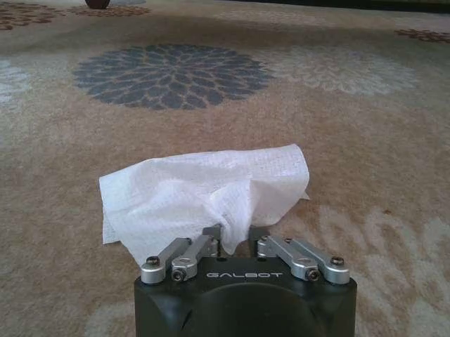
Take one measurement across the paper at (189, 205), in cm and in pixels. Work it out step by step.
Actual size ≈ 17.0 cm
Endpoints: (104, 216), (304, 192)
Apparent size = sqrt((304 - 104)^2 + (216 - 192)^2) = 201 px
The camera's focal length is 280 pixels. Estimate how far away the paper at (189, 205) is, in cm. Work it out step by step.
Distance from the camera = focal length * actual size / apparent size = 280 * 17.0 / 201 = 23.7 cm
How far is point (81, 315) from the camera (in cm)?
16.8
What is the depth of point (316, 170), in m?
0.295
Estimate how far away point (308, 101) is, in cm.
44.0
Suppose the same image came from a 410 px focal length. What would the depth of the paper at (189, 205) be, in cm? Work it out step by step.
Distance from the camera = focal length * actual size / apparent size = 410 * 17.0 / 201 = 34.7 cm
